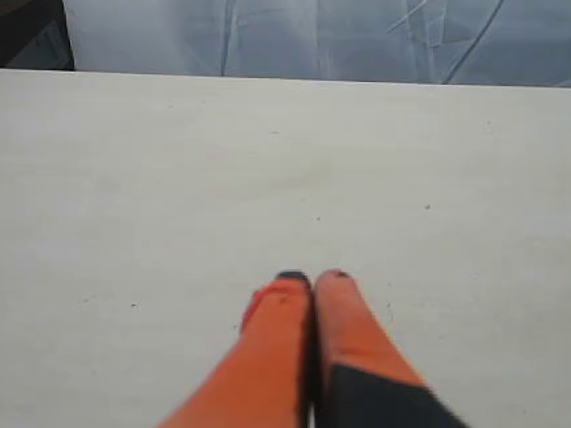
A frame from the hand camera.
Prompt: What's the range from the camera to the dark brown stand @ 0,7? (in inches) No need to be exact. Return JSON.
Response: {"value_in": 35}

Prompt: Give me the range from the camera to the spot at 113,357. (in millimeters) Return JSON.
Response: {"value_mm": 381}

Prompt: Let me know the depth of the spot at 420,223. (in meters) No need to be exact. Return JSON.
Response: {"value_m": 0.48}

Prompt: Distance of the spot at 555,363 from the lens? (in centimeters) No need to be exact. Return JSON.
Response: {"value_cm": 37}

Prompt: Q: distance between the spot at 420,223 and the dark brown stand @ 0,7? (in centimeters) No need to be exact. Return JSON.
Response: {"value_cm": 71}

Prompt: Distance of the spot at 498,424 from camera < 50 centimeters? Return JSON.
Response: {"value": true}

